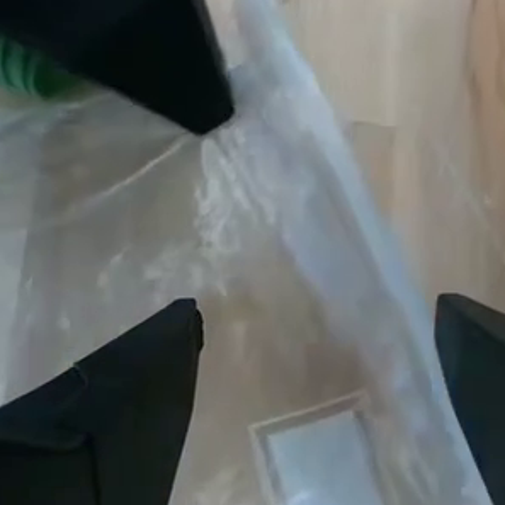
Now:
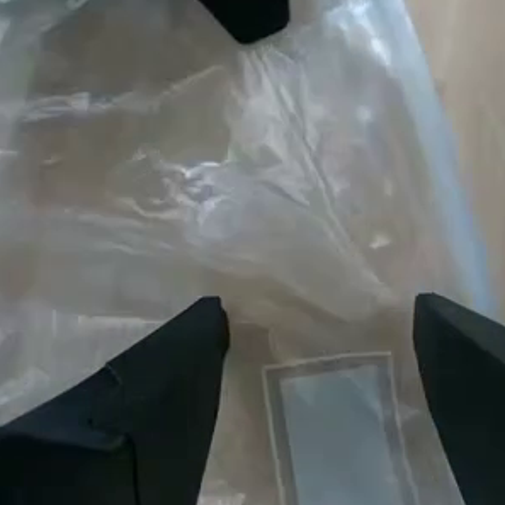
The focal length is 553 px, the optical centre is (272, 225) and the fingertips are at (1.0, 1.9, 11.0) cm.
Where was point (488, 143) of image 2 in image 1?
[438, 177]
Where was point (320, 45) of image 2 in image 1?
[263, 125]
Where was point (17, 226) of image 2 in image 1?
[37, 319]
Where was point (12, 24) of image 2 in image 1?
[0, 151]
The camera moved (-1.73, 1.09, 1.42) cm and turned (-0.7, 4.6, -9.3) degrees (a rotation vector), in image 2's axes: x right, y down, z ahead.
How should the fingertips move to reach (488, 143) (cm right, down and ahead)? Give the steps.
Match in image 1: (438, 177)
Lens distortion: small
Corrected for the turn = (438, 177) rotated by (0.7, -4.6, 9.3) degrees = (397, 195)
Parallax in x = 397 - 488 = -91 px
Pixels from centre = 397 - 272 = 125 px
Depth = (focal length * move right - pixels from centre * move ahead) / parallax = (553 * (-1.73) - 125 * 1.42) / (-91) = (-956.69 - 177.5) / (-91) = -1134.19 / (-91) = 12.5 cm
Right of the camera = (x - centre x) * depth / focal length = (488 - 272) * 12.5 / 553 = 4.9 cm
Down from the camera = (y - centre y) * depth / focal length = (143 - 225) * 12.5 / 553 = -1.9 cm
From the fingertips = (right, down, depth) - fingertips = (4.9, -1.9, 12.5) - (1.0, 1.9, 11.0) = (3.9, -3.8, 1.5) cm
Would closing now pinch that exact spot? no
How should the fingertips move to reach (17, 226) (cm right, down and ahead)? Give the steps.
Match in image 1: (37, 319)
Lens distortion: small
Corrected for the turn = (37, 319) rotated by (0.7, -4.6, 9.3) degrees = (-29, 271)
Parallax in x = -29 - 17 = -46 px
Pixels from centre = -29 - 272 = -301 px
Depth = (focal length * move right - pixels from centre * move ahead) / parallax = (553 * (-1.73) - (-301) * 1.42) / (-46) = (-956.69 - (-427.42)) / (-46) = -529.27 / (-46) = 11.5 cm
Right of the camera = (x - centre x) * depth / focal length = (17 - 272) * 11.5 / 553 = -5.3 cm
Down from the camera = (y - centre y) * depth / focal length = (226 - 225) * 11.5 / 553 = 0.0 cm
From the fingertips = (right, down, depth) - fingertips = (-5.3, 0.0, 11.5) - (1.0, 1.9, 11.0) = (-6.3, -1.9, 0.5) cm
Would closing now pinch that exact spot? no
